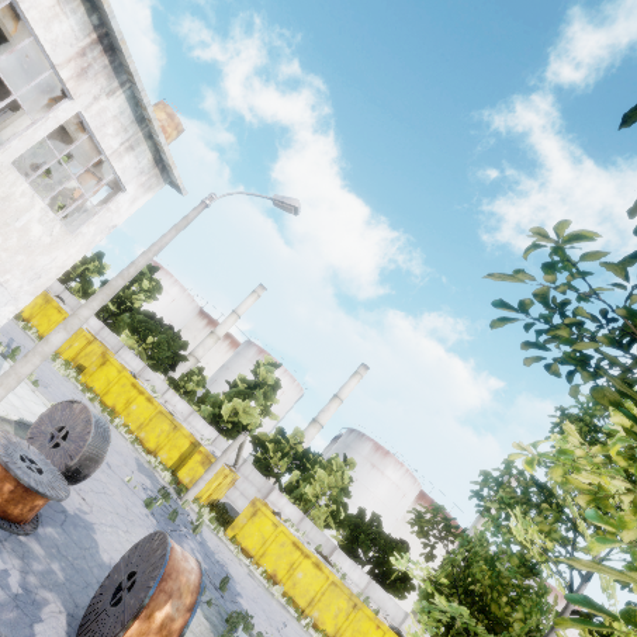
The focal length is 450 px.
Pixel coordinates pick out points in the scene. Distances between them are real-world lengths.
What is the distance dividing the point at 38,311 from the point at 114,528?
24.1 meters

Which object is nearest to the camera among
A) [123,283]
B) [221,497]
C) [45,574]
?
[45,574]

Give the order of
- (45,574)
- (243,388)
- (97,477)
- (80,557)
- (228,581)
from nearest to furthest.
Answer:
(45,574), (80,557), (97,477), (228,581), (243,388)

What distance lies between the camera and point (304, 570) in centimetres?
2431

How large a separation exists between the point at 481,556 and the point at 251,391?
2831 centimetres

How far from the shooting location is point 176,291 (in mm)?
75060

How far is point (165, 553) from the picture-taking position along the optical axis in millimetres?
7301

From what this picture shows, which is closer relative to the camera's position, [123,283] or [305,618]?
[123,283]

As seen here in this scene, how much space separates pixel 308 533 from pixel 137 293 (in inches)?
1108

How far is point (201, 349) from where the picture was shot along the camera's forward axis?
225 ft

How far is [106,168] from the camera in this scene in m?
17.8

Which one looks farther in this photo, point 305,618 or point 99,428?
point 305,618

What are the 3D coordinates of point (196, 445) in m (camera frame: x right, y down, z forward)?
(-7.62, 7.75, 26.92)

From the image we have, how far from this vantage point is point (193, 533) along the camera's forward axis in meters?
19.1

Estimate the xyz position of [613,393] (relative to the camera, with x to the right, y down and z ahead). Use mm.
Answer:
(1593, 409, 2632)

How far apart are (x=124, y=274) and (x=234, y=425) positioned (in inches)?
1016

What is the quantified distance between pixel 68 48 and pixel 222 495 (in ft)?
88.4

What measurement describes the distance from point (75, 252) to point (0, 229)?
3005mm

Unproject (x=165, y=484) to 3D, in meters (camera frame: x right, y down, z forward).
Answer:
(-8.37, 8.95, 23.54)

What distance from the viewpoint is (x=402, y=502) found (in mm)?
62695

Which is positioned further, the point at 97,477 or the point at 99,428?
the point at 97,477

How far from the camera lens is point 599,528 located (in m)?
11.3

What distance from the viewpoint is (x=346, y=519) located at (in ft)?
122
